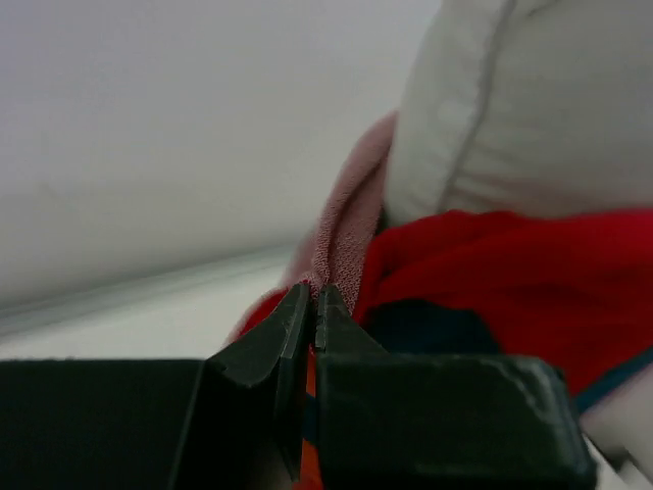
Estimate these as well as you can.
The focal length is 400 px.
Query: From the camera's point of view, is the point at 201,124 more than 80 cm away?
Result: No
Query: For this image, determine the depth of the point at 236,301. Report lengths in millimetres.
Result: Looks like 779 mm.
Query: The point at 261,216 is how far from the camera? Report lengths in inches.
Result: Somewhere near 29.6 in.
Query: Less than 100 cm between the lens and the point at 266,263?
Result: Yes
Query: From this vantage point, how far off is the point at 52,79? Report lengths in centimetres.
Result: 40.6 cm.
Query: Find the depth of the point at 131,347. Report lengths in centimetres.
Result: I'd say 64.0 cm.
